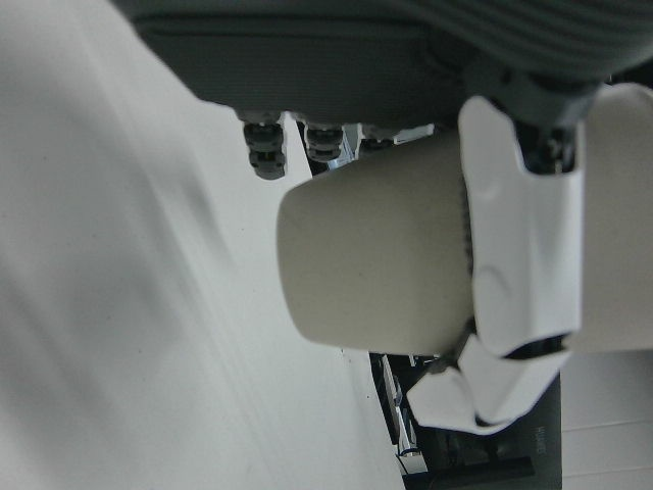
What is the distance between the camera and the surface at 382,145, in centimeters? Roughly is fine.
About 14 centimeters.
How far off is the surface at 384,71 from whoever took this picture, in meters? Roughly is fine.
About 0.08 meters.
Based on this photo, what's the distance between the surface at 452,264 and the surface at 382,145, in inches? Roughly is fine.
Best guess: 2 inches.
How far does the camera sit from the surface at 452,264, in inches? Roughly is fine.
The surface at 452,264 sits about 4 inches away.
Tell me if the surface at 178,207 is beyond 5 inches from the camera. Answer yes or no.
Yes
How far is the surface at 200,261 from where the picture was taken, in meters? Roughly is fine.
It's about 0.28 meters away.
